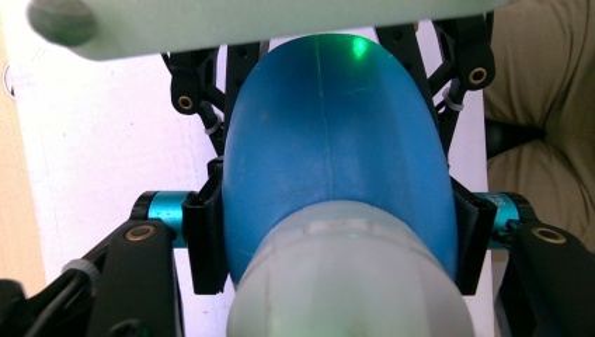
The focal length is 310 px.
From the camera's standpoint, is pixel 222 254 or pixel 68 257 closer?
pixel 222 254

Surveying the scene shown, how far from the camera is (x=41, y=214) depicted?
35.4cm

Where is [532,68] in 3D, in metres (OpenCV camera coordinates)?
(0.311, -0.133, 0.399)

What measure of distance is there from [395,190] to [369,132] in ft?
0.053

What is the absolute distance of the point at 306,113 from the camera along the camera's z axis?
3.17 inches

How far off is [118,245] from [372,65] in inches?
3.09

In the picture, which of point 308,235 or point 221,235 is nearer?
point 308,235

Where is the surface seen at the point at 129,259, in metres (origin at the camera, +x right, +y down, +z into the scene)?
(-0.036, 0.019, 0.064)

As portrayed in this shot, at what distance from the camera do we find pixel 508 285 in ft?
0.237

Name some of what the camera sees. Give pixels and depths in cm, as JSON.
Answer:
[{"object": "white cap", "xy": [351, 280], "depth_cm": 5.6}]

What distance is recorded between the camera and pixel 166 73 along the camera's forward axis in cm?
32.5

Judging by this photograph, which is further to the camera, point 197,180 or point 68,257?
point 68,257

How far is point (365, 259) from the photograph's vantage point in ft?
0.191

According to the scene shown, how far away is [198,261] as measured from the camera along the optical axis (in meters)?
0.085

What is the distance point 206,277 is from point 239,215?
2.2 centimetres

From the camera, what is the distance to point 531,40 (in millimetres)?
392

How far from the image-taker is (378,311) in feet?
0.172
